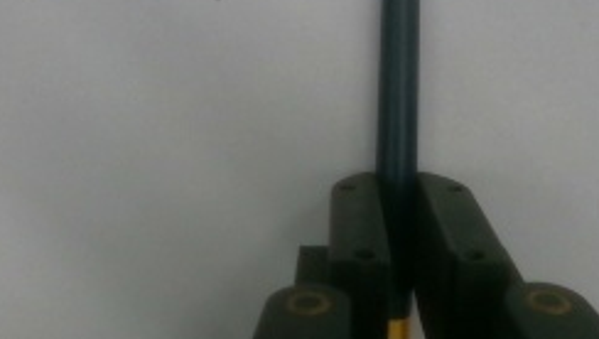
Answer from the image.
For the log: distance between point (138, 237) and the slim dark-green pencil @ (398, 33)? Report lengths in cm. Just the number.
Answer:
6.8
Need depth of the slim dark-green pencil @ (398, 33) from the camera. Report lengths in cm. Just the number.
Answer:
9.6
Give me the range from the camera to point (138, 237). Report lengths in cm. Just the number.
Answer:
11.5
